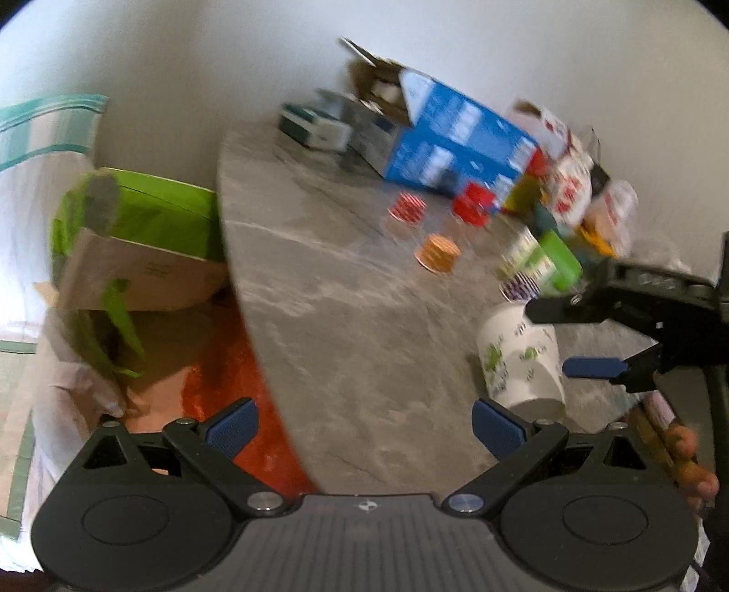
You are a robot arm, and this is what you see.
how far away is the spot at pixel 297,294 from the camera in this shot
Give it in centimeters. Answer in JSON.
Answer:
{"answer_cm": 26.1}
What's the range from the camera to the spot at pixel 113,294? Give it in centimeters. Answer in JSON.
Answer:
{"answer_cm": 32.4}
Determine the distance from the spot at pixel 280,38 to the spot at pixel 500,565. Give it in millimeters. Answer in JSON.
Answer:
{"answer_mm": 798}
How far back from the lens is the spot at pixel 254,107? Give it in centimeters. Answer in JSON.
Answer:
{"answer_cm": 59.6}
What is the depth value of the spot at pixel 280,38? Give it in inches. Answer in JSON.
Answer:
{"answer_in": 19.6}
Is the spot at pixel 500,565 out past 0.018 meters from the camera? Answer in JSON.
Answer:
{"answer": true}
